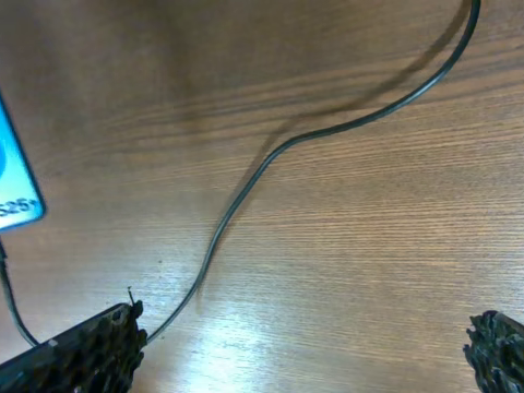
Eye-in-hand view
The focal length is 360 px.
<question>How far are the pincers' tips from the phone? Answer in a sentence.</question>
<answer>The fingertips are 25.5 cm from the phone.</answer>
